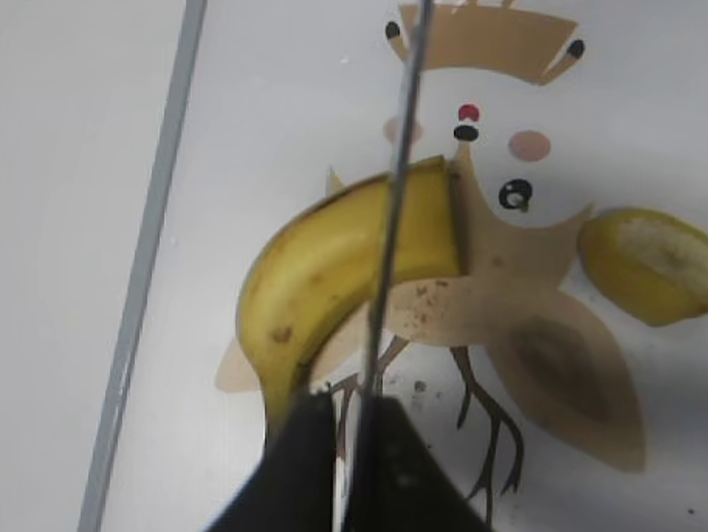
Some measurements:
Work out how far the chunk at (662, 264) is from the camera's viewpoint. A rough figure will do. 23 cm
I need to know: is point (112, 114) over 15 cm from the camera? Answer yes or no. Yes
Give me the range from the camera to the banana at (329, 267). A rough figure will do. 23 cm
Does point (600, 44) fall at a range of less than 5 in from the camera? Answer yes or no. No
